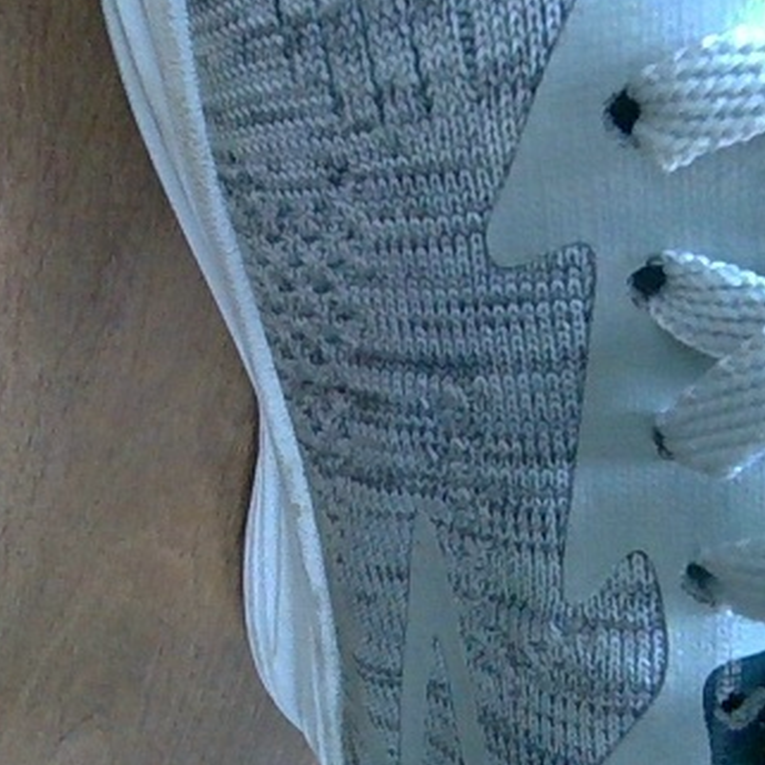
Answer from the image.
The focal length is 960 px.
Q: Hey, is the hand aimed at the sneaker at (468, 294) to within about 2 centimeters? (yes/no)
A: no
